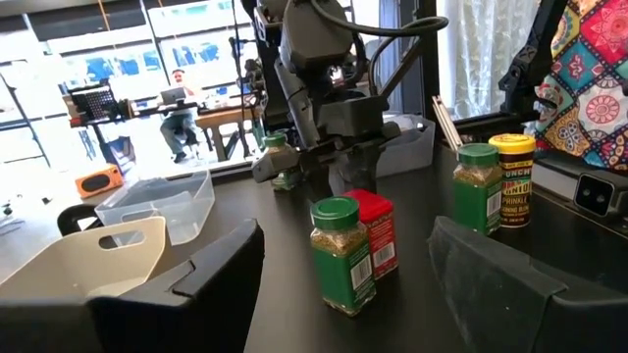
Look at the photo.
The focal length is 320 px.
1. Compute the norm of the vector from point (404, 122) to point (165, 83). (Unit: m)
3.34 m
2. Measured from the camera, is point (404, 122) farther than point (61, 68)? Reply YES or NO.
NO
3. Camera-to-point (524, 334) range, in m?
0.06 m
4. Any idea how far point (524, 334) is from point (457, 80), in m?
3.20 m
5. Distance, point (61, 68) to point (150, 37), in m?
0.95 m
